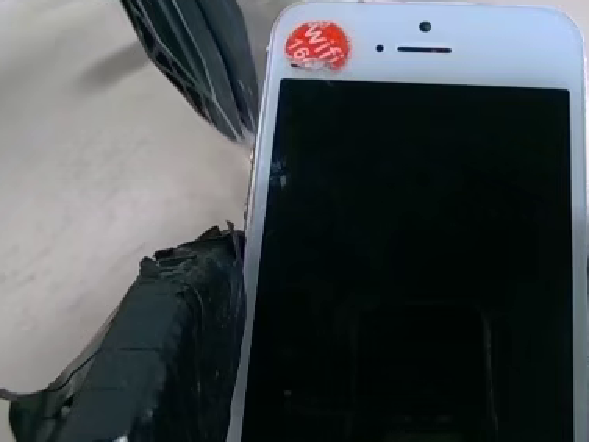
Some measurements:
The distance from the camera to the small red sticker near (314, 47) is 0.105 m.
The distance between the lens and pixel (549, 236) is 0.091 m.
Along the camera's viewing axis, pixel (175, 260) is 0.088 m out.
Depth-wise, of pixel (55, 320) and pixel (566, 100), the nearer is pixel (566, 100).
The straight-line distance between pixel (566, 100) and the small red sticker near (314, 47) is 0.043 m.
From the lens, pixel (580, 388) is about 0.085 m away.
The picture puts pixel (232, 319) at a depth of 0.088 m.
